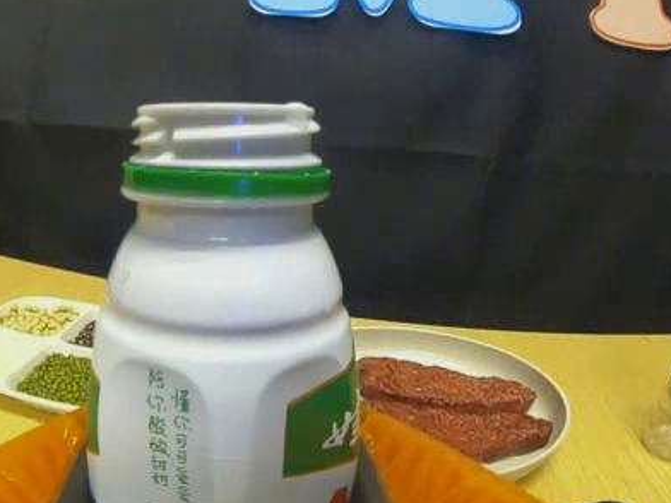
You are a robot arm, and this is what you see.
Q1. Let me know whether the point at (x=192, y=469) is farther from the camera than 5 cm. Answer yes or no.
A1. yes

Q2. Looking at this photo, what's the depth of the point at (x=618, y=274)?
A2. The range from the camera to the point at (x=618, y=274) is 65 cm.

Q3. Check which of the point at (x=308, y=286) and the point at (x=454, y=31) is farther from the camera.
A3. Of the point at (x=308, y=286) and the point at (x=454, y=31), the one with the larger depth is the point at (x=454, y=31).

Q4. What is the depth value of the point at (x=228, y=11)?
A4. The camera sees the point at (x=228, y=11) at a depth of 55 cm.

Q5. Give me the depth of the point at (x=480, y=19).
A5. The picture puts the point at (x=480, y=19) at a depth of 55 cm.

